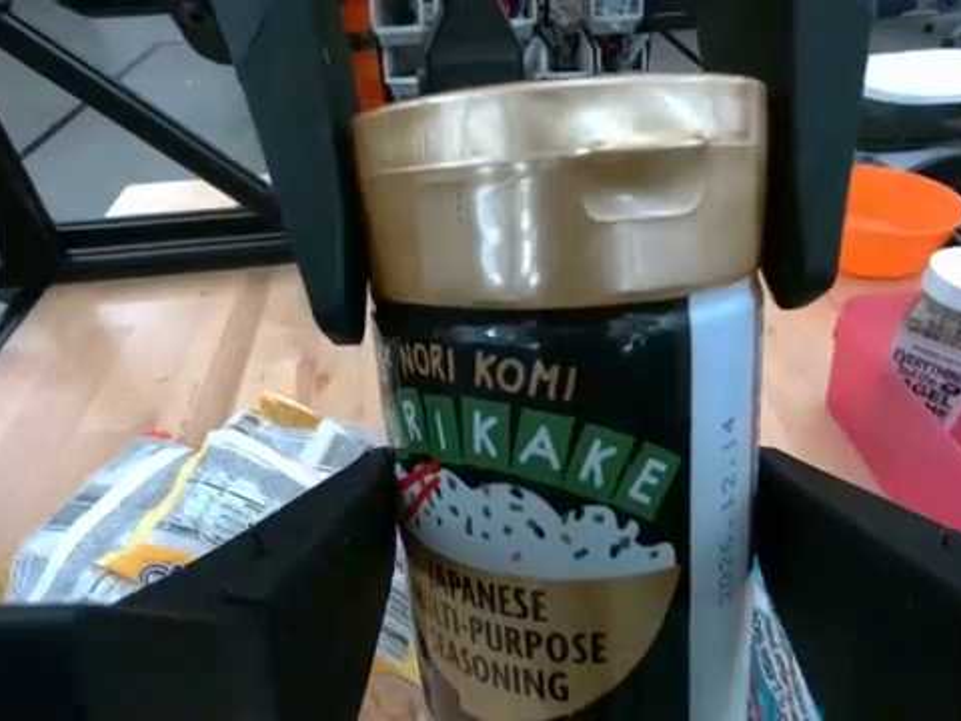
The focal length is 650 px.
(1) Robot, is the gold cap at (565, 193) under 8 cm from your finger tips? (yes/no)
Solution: Yes.
